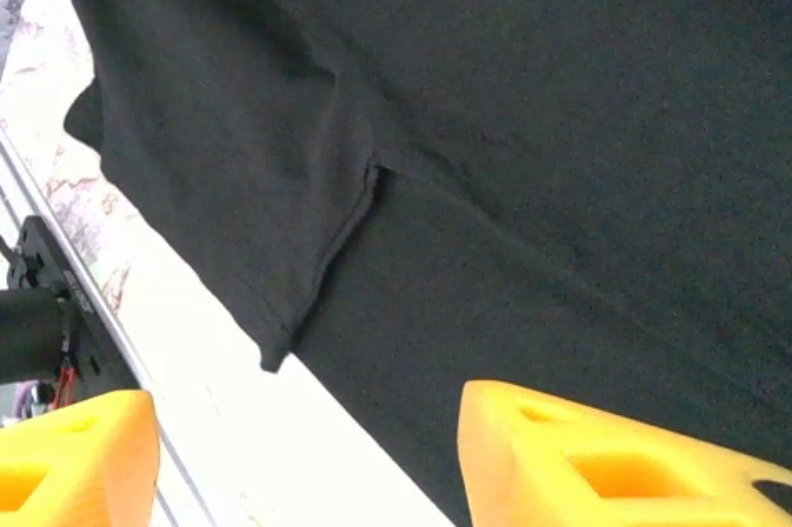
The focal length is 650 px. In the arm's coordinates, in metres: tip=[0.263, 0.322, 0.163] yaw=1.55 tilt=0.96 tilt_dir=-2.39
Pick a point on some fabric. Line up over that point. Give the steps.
Fabric: pixel (459, 44)
Going straight down, the gripper lands at: (651, 342)
Error right in the image ≈ -0.055 m
Error up in the image ≈ 0.109 m
Image right, in the arm's axes = (cos(yaw), sin(yaw)) = (cos(1.55), sin(1.55)) = (0.021, 1.000)
Image up, in the arm's axes = (-sin(yaw), cos(yaw)) = (-1.000, 0.021)
Move = error right · image right + error up · image up = -0.055 · (0.021, 1.000) + 0.109 · (-1.000, 0.021) = (-0.110, -0.053) m
New position = tip + move = (0.263, 0.322) + (-0.110, -0.053) = (0.153, 0.269) m
Length of the move = √((-0.110)² + (-0.053)²) = 0.122 m
Lined up before moving (within 0.02 m)? 0.122 ≥ 0.02, so no
